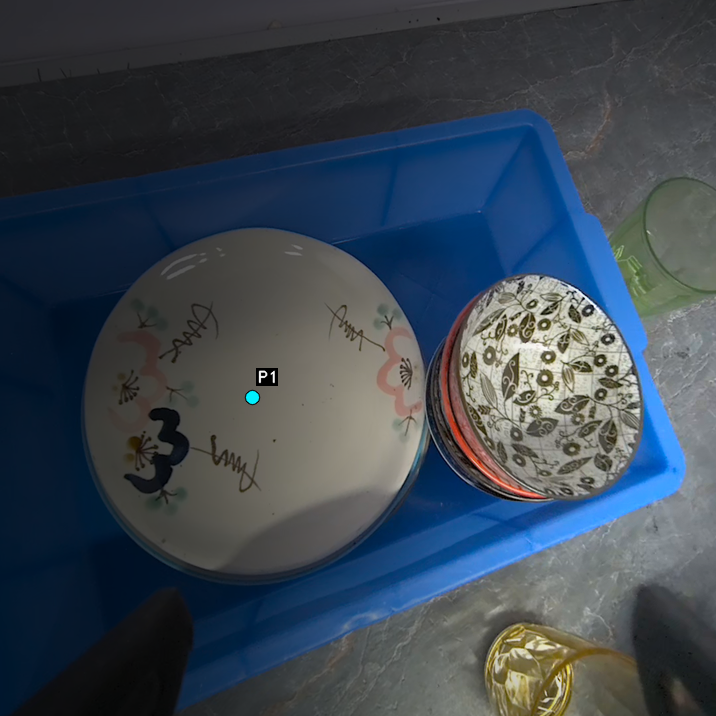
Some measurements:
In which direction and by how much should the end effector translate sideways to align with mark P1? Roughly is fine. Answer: Left by 9 cm.
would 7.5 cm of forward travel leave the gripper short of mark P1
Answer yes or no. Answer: Yes.
